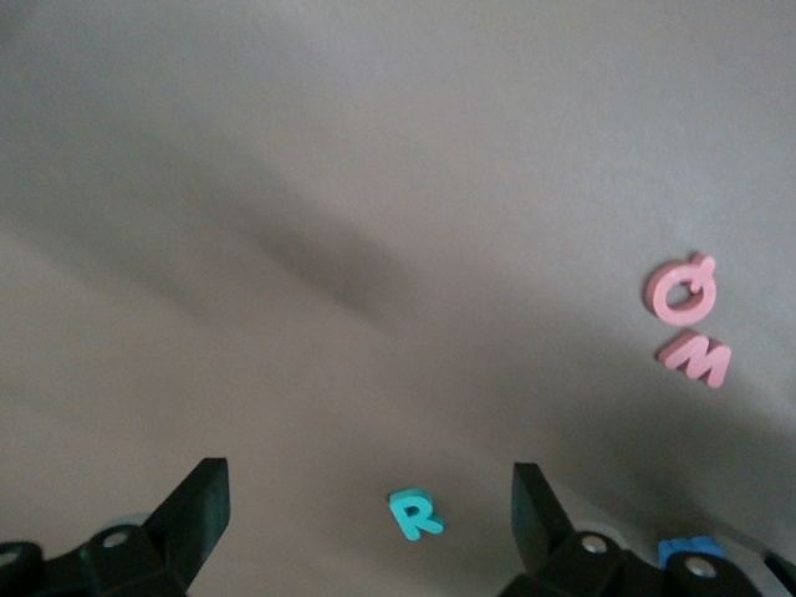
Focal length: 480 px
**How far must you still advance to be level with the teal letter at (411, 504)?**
~0.130 meters

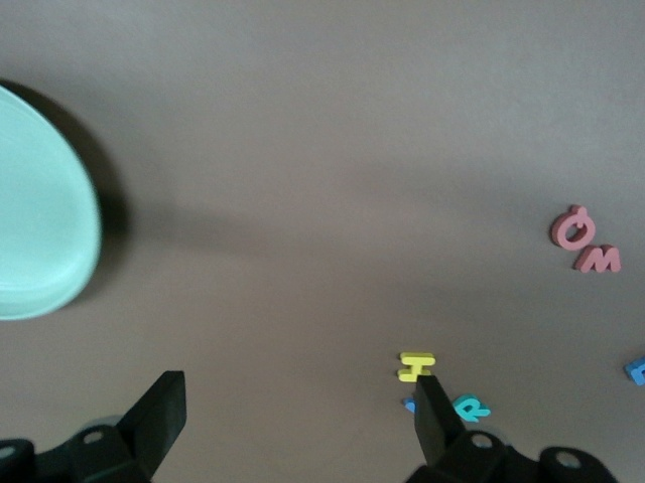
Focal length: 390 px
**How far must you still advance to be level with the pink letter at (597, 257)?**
~0.178 meters

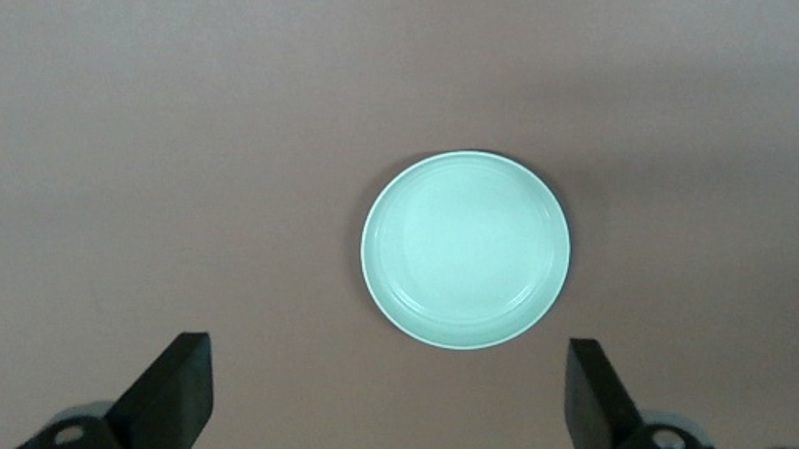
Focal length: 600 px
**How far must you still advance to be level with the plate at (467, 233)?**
~0.423 meters

